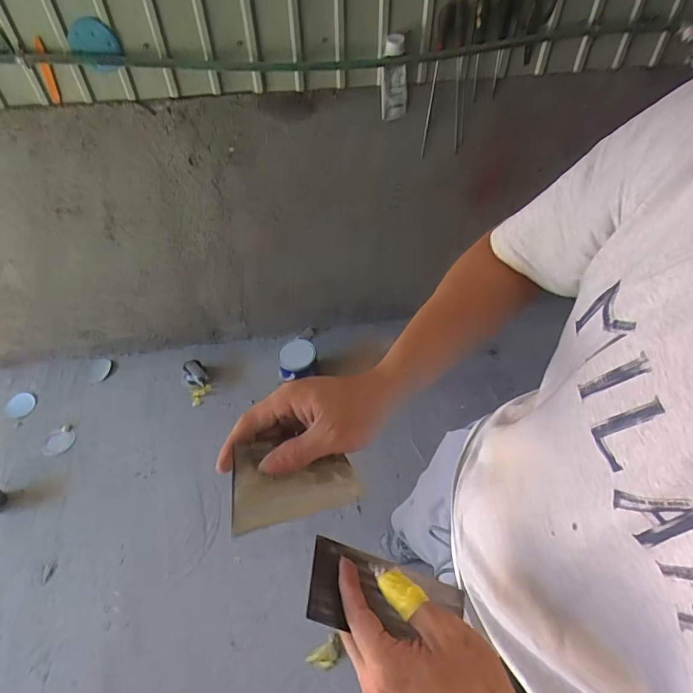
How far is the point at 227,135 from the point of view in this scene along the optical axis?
1.21 metres

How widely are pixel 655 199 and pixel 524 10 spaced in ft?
4.43

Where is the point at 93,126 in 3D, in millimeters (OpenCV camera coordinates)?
(-638, -554, 1118)

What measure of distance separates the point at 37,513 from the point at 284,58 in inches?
60.88

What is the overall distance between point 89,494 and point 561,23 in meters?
2.04

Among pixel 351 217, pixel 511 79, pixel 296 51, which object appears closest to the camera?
pixel 296 51

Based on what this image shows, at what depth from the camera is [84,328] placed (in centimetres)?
168.5

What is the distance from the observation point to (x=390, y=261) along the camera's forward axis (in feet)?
6.23

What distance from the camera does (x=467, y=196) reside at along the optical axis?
1.74 m

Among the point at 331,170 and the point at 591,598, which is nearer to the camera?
the point at 591,598

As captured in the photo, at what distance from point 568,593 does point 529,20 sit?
4.914 ft

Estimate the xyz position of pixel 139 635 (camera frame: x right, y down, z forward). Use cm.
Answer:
(-56.5, 78.7, 120.9)

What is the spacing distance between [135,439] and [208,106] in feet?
3.70

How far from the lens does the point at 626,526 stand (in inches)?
10.38

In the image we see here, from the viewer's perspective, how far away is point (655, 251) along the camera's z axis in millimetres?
257

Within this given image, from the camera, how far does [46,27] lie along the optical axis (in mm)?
938

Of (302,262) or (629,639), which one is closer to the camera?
(629,639)

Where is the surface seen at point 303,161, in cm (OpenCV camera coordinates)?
(-13.2, -56.5, 135.1)

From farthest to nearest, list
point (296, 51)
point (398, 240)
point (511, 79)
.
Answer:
point (398, 240) → point (511, 79) → point (296, 51)

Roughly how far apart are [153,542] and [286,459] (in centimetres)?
128.0

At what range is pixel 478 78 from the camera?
4.452 feet

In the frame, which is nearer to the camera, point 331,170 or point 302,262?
point 331,170

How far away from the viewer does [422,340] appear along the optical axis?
1.382 ft
